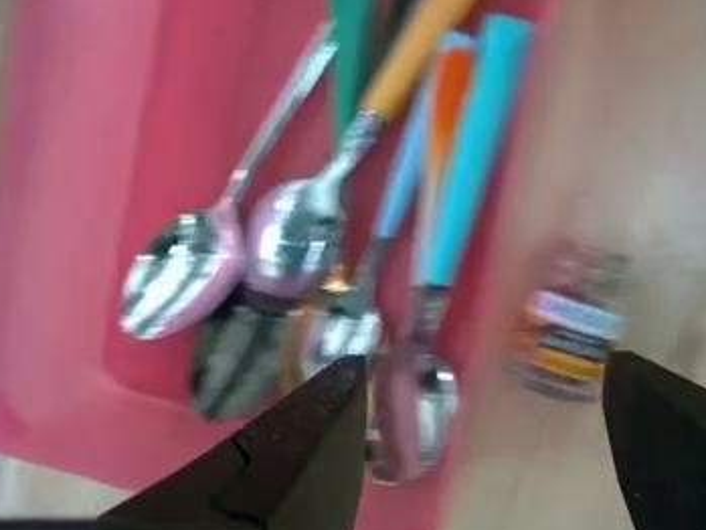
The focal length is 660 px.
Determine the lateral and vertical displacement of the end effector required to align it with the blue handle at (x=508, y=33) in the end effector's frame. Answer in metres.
The in-plane displacement from the gripper axis to the blue handle at (x=508, y=33) amounts to 0.021 m right and 0.053 m up.
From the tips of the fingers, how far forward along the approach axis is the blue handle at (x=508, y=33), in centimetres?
For the fingertips to be even with the blue handle at (x=508, y=33), the arm must advance 17.5 cm.
